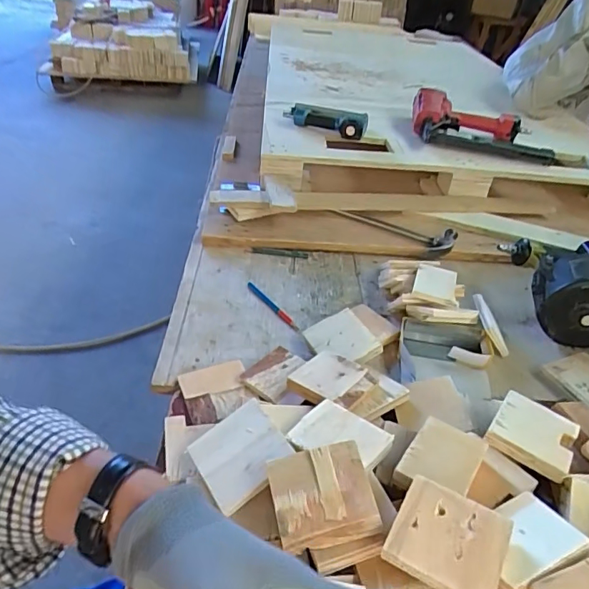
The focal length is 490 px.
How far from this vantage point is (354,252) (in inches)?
36.38

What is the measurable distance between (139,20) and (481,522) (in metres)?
2.523

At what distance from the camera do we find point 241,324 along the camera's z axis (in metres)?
0.736

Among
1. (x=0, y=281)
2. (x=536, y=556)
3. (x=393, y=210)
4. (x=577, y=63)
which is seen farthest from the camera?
(x=0, y=281)

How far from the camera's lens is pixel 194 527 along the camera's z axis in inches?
10.29

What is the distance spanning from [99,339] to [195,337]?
0.893 m

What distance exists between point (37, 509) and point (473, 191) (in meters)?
1.038

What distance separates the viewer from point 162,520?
10.28 inches

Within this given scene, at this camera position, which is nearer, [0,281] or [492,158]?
[492,158]

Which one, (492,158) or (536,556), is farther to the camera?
(492,158)

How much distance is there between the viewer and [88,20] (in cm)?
234.1

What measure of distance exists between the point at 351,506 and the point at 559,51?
4.653 feet

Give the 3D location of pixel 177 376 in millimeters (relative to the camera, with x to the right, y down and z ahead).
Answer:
(-151, 106, 628)

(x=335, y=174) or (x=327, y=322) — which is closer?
(x=327, y=322)

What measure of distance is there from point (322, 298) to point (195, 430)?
330mm

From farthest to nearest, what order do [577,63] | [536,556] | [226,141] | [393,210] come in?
[577,63] > [226,141] > [393,210] > [536,556]

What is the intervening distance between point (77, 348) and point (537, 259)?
1.224 meters

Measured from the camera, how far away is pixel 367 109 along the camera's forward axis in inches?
51.04

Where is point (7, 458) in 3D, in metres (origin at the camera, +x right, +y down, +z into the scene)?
(-0.181, 0.104, 0.308)

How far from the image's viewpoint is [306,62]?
1.451m

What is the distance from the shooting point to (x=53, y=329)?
1479 millimetres

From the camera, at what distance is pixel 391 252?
918mm

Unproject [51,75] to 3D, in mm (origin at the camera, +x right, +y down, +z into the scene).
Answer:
(-1231, -1108, 2460)
